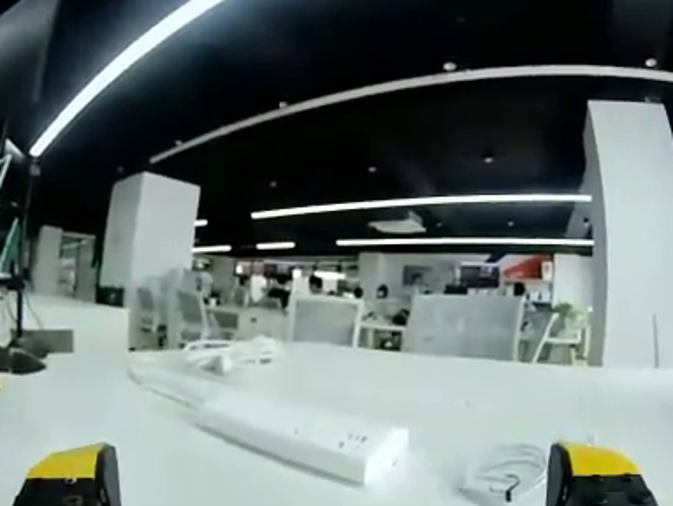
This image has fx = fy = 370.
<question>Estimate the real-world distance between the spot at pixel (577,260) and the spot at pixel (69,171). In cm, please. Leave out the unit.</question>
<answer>707</answer>
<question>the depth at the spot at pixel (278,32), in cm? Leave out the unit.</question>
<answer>238</answer>
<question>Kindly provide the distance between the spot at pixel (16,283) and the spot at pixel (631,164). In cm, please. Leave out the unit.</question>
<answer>391</answer>
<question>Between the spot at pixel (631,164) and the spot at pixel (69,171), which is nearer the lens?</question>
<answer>spot at pixel (631,164)</answer>
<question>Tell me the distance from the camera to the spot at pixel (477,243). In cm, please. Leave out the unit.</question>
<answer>453</answer>
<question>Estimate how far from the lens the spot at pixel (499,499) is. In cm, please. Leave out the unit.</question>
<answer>21</answer>
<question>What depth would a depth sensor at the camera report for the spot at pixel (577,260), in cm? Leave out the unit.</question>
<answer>394</answer>
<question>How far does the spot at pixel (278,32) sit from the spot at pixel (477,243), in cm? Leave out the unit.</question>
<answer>342</answer>
